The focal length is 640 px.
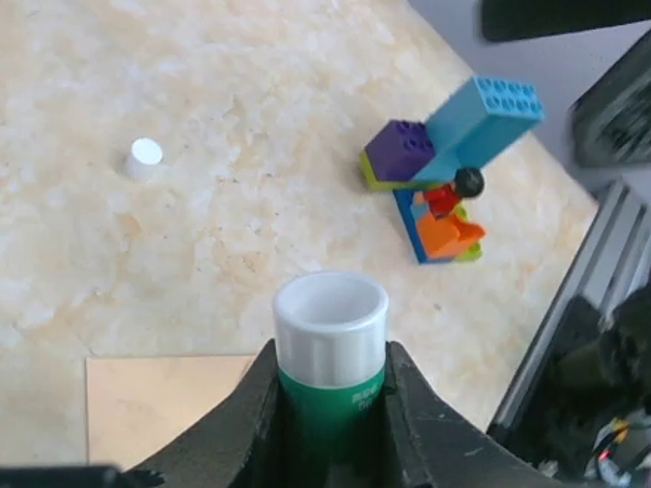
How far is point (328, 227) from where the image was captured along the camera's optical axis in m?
0.48

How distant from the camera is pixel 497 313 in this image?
0.53 meters

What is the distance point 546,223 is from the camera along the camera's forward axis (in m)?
0.63

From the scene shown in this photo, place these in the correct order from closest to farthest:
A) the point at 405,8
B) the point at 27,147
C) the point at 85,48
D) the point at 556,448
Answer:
the point at 27,147 < the point at 85,48 < the point at 556,448 < the point at 405,8

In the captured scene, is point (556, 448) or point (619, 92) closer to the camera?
point (619, 92)

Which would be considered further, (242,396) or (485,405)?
(485,405)

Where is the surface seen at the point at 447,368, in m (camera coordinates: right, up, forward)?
(0.091, -0.094, 0.476)

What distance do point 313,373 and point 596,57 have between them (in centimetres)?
67.1

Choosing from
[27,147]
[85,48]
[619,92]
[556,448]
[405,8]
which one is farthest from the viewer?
[405,8]

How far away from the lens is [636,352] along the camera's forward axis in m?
0.43

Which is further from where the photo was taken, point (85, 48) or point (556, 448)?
point (556, 448)

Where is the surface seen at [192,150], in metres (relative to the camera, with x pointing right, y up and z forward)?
(-0.093, 0.065, 0.453)

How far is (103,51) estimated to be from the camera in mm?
456

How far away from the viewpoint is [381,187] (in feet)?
1.70

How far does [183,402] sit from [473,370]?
233 millimetres

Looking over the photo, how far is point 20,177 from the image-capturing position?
1.250ft

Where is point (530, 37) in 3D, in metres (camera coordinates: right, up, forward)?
(0.056, 0.056, 0.176)

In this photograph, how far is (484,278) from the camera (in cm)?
54.4

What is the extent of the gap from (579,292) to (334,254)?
0.849 ft

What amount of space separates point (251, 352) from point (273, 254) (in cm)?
7.5

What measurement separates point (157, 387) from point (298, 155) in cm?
21.9

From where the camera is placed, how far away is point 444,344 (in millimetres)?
486

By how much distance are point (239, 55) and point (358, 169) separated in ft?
0.43
